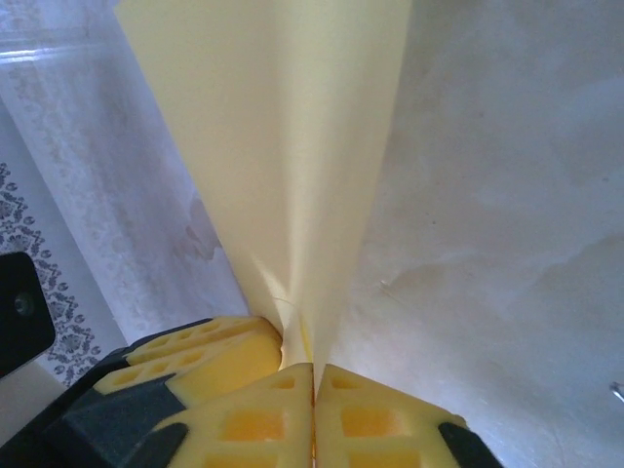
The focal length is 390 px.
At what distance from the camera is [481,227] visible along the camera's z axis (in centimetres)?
7.2

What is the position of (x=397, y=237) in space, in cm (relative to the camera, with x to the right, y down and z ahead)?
(2.0, 0.0, 8.9)

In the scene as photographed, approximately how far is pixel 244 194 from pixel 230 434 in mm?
86

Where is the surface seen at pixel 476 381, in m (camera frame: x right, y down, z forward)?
(0.038, 0.033, 0.089)

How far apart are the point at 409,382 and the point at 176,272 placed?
174 mm

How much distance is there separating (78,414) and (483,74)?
14.3 cm

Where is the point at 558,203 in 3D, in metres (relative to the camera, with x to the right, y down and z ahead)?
(0.039, -0.006, 0.060)

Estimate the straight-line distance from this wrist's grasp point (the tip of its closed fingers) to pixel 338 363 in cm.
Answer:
4.1

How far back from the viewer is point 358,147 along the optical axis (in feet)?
0.287

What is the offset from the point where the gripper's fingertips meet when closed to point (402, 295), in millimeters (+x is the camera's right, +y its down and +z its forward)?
(22, -21, 3)

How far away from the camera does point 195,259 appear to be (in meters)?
0.202

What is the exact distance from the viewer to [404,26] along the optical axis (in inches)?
2.66

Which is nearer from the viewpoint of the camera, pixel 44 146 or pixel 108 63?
pixel 108 63

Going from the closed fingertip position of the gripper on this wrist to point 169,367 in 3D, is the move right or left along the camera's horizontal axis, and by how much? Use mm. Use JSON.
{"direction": "left", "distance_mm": 51}

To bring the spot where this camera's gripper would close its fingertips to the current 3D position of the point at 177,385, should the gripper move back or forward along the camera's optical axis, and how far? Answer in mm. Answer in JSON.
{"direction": "forward", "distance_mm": 27}

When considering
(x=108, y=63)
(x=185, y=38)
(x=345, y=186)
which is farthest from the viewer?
(x=108, y=63)

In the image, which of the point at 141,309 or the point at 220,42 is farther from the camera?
the point at 141,309

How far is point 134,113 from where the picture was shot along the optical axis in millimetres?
186

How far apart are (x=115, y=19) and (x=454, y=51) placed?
154mm

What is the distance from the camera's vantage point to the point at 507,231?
0.225ft

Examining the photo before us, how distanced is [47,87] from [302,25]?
32.0 cm

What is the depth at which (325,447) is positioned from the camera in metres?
0.058

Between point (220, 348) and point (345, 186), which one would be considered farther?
point (220, 348)

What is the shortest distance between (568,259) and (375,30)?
2.10 inches

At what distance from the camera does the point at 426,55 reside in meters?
0.067

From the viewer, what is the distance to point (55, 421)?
0.123 m

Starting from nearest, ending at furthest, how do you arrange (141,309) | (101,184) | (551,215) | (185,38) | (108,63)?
1. (551,215)
2. (185,38)
3. (108,63)
4. (101,184)
5. (141,309)
